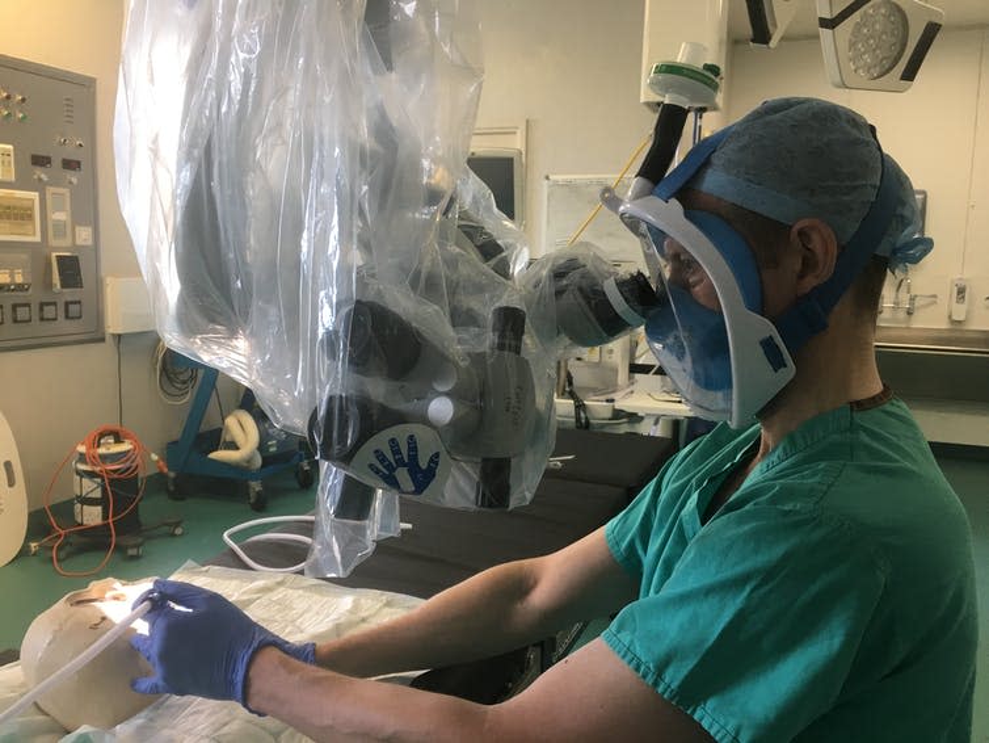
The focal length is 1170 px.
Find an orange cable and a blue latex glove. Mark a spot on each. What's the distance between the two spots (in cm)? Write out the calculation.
Orange cable: at (108, 475), depth ≈ 292.5 cm
Blue latex glove: at (202, 643), depth ≈ 113.0 cm
Difference across the image ≈ 68.4 cm
Depth difference = 292.5 − 113.0 = 179.5 cm
Distance = √(difference across the image² + depth difference²) = √(68.4² + 179.5²) = 192.1 cm
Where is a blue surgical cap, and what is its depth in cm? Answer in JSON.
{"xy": [813, 172], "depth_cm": 102.6}
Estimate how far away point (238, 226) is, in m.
0.985
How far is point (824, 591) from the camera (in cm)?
94.0
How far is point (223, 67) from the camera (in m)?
0.979
